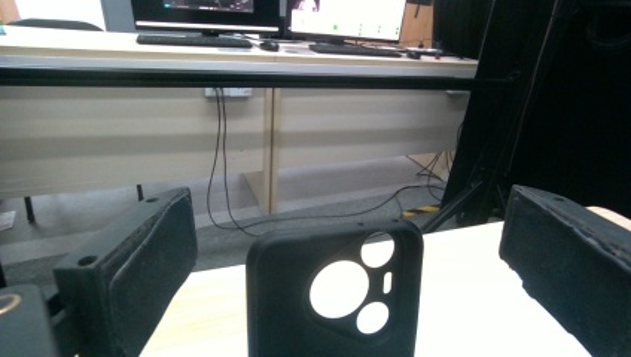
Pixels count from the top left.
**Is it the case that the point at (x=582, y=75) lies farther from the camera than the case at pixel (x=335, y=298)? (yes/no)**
Yes

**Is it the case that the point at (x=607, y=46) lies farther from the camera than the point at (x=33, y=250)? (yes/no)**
No

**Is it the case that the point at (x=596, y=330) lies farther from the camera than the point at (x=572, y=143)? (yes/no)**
No

